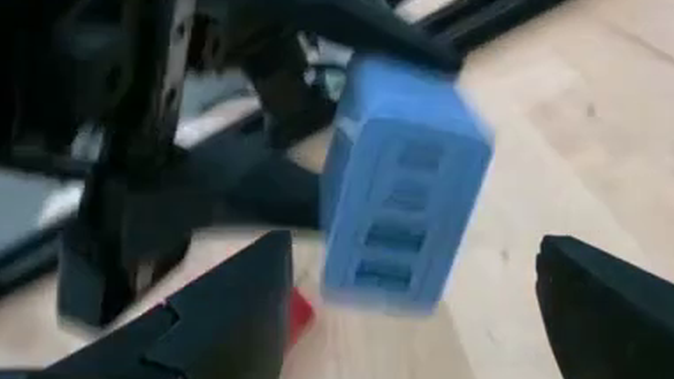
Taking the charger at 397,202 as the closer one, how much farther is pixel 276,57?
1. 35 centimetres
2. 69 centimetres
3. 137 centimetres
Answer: 1
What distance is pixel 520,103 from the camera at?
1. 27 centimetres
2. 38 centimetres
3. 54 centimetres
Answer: 2
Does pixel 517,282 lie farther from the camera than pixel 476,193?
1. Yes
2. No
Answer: 1
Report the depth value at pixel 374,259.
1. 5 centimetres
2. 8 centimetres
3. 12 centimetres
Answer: 3
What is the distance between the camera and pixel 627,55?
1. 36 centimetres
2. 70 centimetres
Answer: 1
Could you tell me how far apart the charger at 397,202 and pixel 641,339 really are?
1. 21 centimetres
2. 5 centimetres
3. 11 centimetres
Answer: 2
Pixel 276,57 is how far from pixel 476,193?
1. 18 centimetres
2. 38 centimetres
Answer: 2
